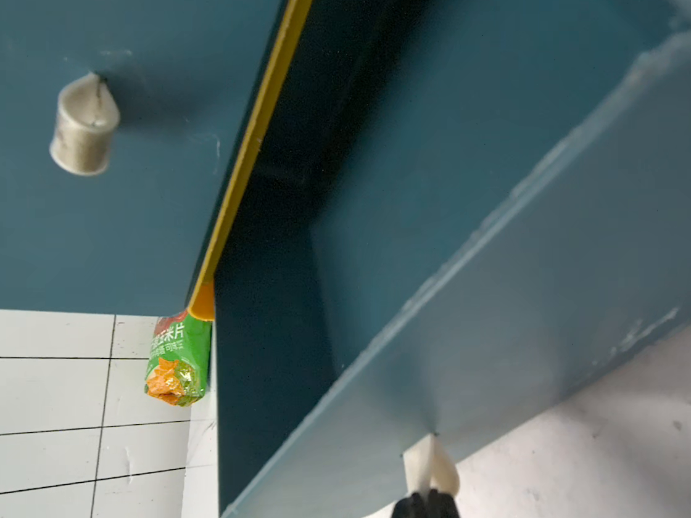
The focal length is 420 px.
- proximity winner the spot at column 26, row 77 vs the spot at column 198, row 275: The spot at column 26, row 77.
- proximity winner the spot at column 174, row 111 vs the spot at column 123, row 234: The spot at column 174, row 111.
- proximity winner the spot at column 215, row 82 vs the spot at column 56, row 292: The spot at column 215, row 82.
- the spot at column 219, row 359 camera depth: 7.3in.
- the spot at column 219, row 359–the spot at column 26, row 77 distance: 4.2in.
- distance the spot at column 123, row 234 to the spot at column 215, row 82: 2.6in.
